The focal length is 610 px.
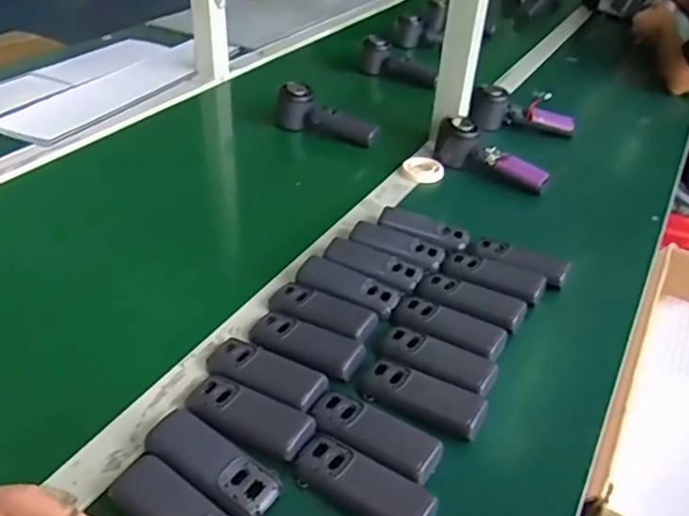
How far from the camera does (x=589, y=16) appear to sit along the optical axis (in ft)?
4.994

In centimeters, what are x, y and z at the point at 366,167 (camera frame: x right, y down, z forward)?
(4.0, -16.6, 112.9)

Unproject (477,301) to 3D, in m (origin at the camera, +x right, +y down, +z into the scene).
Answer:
(0.131, 0.043, 0.601)

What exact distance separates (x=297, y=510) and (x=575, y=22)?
57.35 inches

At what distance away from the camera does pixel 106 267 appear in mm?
1254

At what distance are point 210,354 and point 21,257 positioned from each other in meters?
0.813

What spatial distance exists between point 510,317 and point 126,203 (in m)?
0.880

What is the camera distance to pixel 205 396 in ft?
1.589

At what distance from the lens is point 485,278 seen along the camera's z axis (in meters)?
0.637

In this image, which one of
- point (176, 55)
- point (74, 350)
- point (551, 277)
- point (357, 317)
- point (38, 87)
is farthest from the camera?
point (74, 350)

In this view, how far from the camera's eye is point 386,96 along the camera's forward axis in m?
1.103

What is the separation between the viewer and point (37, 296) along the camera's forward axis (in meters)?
1.213

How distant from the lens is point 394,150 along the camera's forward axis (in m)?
1.068

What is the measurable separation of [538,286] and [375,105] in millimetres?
628

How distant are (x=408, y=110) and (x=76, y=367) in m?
0.867

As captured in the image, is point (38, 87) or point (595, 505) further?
point (38, 87)

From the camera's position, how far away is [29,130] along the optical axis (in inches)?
37.24

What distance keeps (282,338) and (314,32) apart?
3.404 ft

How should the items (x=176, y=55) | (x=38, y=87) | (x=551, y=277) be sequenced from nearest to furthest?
(x=551, y=277) < (x=38, y=87) < (x=176, y=55)

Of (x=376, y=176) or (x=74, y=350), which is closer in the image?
(x=376, y=176)

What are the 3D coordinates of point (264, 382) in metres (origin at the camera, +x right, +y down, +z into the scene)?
(-0.066, 0.103, 0.498)

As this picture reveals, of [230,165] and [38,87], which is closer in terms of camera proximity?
[38,87]

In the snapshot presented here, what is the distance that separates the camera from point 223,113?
1.115 meters
